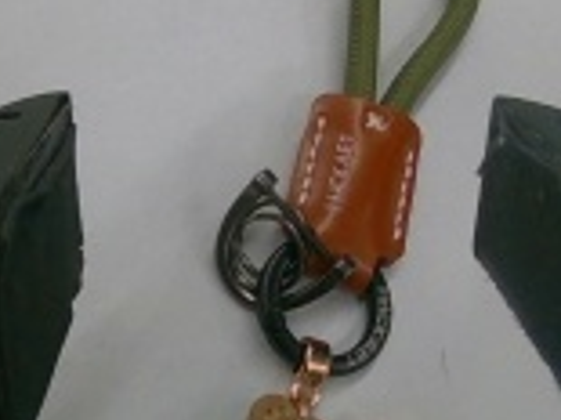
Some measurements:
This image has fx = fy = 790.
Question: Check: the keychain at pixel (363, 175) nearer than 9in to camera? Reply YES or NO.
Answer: YES

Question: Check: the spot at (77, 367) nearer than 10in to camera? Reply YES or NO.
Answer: YES

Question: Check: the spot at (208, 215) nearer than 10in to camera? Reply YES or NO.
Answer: YES

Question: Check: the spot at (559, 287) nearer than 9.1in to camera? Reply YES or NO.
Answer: YES

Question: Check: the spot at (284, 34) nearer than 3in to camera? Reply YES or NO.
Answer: NO

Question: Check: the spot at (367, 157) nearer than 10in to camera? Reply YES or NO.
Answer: YES

